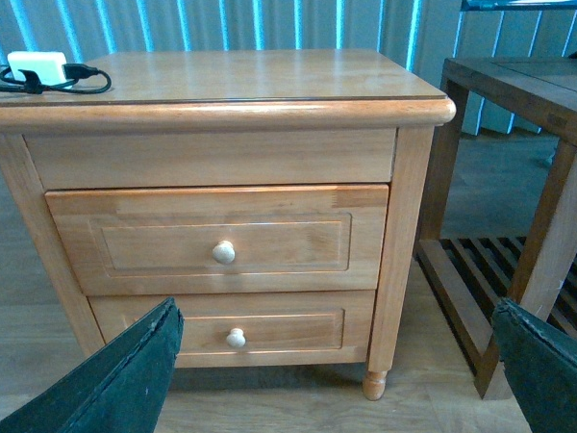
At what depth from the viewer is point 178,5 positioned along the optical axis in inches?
55.47

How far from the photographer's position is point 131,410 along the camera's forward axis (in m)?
0.076

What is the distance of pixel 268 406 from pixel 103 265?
14.12 inches

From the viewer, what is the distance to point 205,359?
1.799ft

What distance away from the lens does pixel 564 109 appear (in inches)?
16.99

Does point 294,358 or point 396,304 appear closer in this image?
point 396,304

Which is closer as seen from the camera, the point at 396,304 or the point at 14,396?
the point at 396,304

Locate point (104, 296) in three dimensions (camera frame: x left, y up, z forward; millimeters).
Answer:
(229, -100, 478)

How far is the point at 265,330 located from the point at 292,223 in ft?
0.585

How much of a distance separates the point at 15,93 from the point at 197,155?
0.645ft

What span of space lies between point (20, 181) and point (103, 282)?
0.145 m

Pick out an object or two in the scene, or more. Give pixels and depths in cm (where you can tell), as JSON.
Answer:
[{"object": "drawer", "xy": [162, 240], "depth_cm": 43.3}, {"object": "charger", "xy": [37, 66], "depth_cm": 38.6}, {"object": "dark wooden slatted table", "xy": [528, 149]}]

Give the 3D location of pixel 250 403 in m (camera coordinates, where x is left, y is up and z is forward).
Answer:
(0.062, -0.308, 0.625)

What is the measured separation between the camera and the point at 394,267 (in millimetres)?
471

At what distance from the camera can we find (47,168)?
14.86 inches

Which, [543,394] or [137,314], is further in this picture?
[137,314]

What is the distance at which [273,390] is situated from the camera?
2.120ft

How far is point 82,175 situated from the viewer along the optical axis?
383mm
